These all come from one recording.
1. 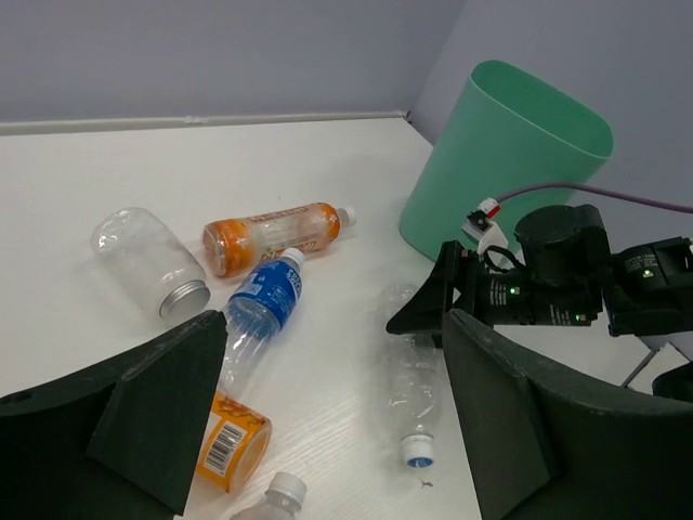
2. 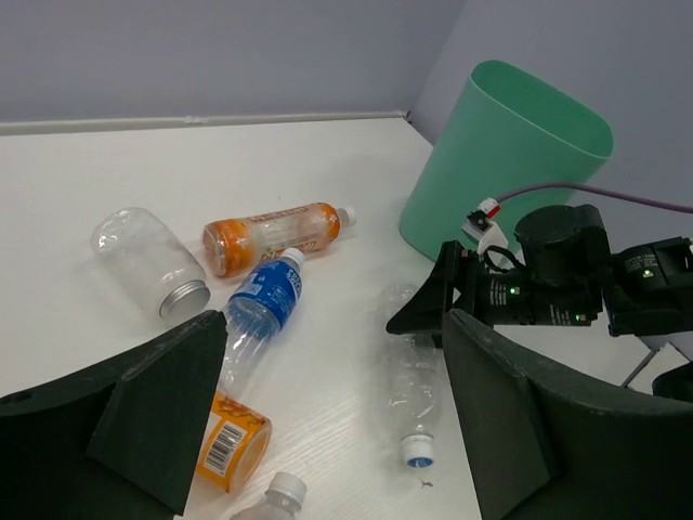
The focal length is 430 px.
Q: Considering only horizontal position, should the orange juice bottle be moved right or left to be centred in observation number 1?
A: right
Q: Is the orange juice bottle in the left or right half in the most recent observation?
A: left
